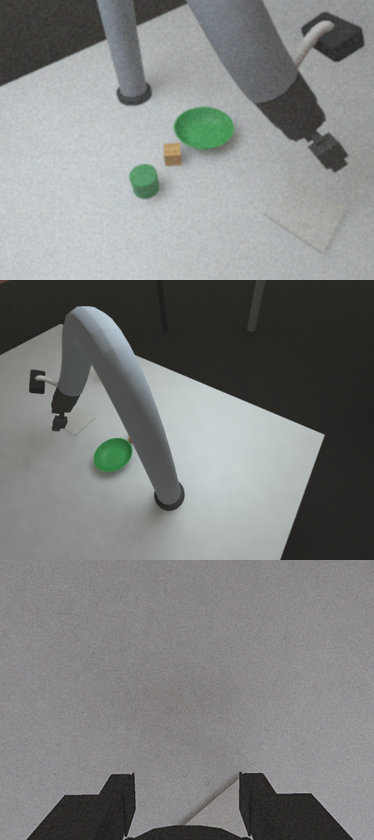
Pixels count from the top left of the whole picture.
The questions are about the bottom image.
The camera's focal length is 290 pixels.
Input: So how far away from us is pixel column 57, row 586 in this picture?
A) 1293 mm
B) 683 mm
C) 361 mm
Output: C
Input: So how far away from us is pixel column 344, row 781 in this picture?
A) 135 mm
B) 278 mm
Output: B
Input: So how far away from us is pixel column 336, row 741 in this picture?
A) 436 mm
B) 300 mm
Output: B
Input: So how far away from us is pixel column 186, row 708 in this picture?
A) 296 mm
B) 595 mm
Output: A
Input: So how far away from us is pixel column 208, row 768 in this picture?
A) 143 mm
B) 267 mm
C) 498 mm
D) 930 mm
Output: B
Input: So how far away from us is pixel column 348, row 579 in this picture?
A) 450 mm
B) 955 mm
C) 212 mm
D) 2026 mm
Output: A
